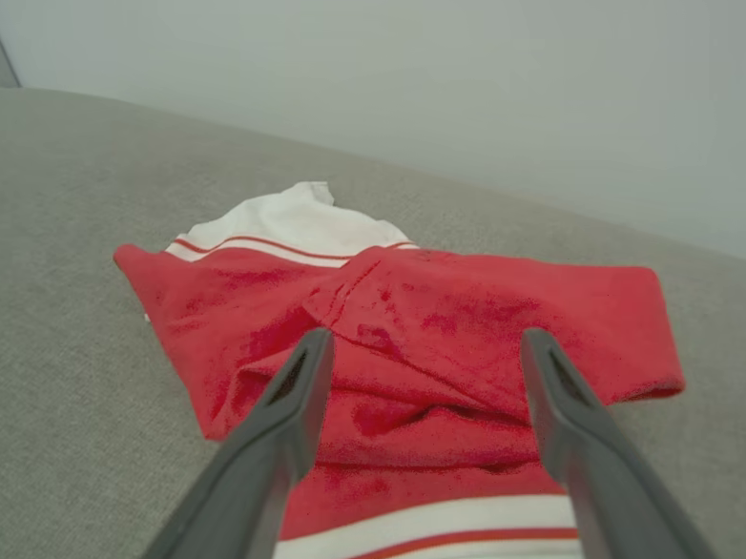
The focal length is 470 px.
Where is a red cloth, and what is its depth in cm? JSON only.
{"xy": [424, 310], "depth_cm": 19.1}
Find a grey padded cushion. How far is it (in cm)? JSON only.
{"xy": [9, 448], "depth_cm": 20.0}
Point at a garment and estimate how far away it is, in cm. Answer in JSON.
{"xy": [428, 548], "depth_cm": 16.4}
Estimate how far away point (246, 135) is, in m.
0.454
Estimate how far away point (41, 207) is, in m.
0.322
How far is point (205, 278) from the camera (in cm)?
23.0
